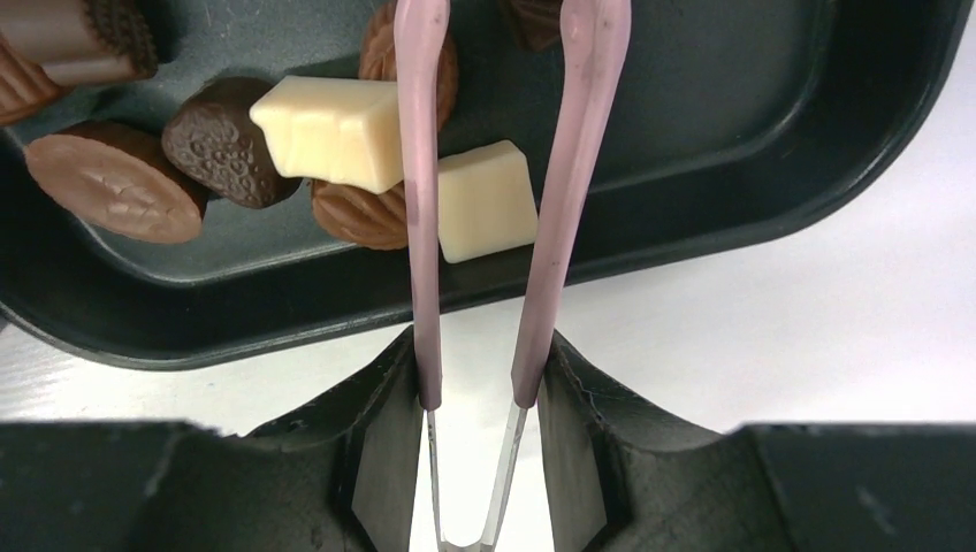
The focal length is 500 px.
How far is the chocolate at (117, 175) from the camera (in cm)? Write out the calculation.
Actual size ≈ 2.6 cm
Edges: (99, 226), (135, 130)
Size in the image = √((135 - 99)² + (226 - 130)²) = 103 px
Distance from the camera = focal length × actual size / size in the image = 500 × 2.6 / 103 = 12.6 cm
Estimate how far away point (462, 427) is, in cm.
20.7
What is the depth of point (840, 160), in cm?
13.0
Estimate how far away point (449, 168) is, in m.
0.126
